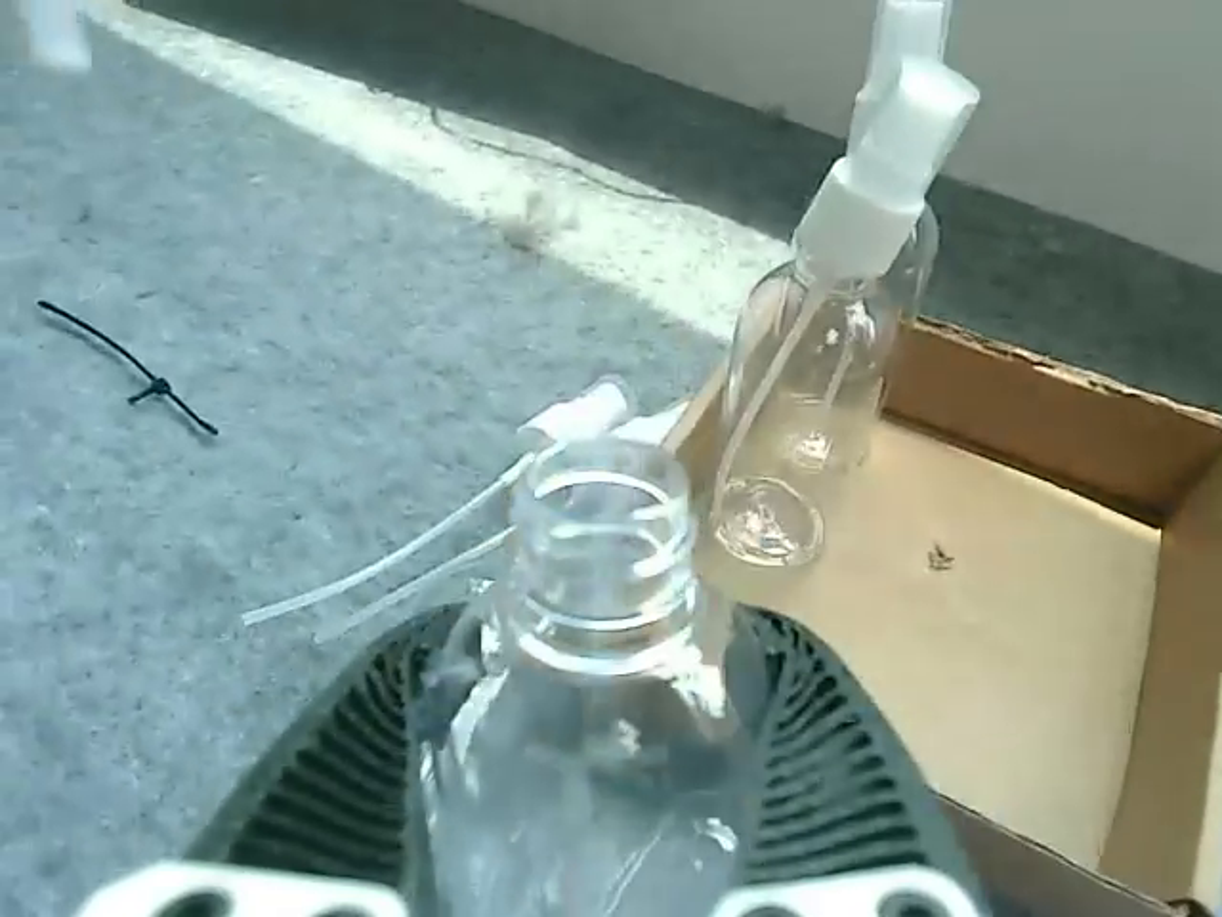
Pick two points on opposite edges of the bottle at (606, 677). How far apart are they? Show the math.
True size ≈ 4.1 cm
Endpoints: (432, 677), (762, 677)
Size in the image = 762 - 432 = 330 px
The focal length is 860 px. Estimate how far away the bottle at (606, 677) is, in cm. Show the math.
Distance = focal length · true size / size in the image = 860 · 4.1 / 330 = 10.7 cm
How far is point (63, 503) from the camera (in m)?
0.275
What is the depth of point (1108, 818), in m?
0.221
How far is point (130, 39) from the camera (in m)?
0.499
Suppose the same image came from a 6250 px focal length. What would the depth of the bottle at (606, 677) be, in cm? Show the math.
Distance = focal length · true size / size in the image = 6250 · 4.1 / 330 = 77.7 cm
